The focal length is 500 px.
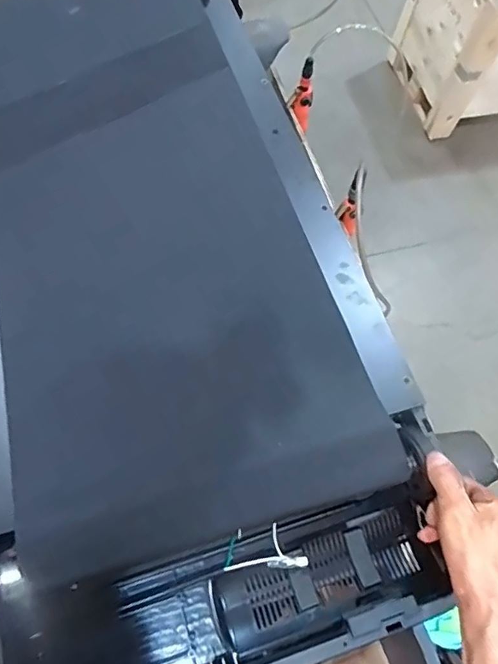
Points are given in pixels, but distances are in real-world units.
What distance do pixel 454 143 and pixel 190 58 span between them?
1.568m

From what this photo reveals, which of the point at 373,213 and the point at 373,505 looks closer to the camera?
the point at 373,505

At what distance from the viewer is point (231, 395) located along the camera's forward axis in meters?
0.558

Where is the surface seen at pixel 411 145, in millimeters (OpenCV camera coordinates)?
(655, -756, 1984)

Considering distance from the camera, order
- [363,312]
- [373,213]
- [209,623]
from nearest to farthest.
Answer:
[209,623] → [363,312] → [373,213]

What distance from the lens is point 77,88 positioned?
2.262ft

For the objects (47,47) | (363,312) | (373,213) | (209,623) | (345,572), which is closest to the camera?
(209,623)

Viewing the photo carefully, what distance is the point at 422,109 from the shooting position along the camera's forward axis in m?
1.983

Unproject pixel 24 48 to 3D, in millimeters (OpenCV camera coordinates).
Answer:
(-375, -473, 783)

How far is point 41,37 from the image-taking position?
2.529 feet

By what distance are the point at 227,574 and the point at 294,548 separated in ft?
0.259

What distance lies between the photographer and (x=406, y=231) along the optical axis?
178.9 centimetres

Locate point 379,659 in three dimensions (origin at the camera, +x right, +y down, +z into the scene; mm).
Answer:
(191, 483, 774)

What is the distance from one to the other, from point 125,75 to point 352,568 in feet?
2.329

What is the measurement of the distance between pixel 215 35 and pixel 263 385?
595mm

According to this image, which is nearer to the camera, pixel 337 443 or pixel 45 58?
pixel 337 443

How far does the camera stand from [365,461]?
53.5 centimetres

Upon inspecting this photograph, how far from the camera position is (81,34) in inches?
31.02

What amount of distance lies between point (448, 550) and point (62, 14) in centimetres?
90.8

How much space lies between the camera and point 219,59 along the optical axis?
30.08 inches

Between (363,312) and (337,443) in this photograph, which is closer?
(337,443)

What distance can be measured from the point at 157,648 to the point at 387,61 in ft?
7.707

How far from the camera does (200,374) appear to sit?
0.571 meters
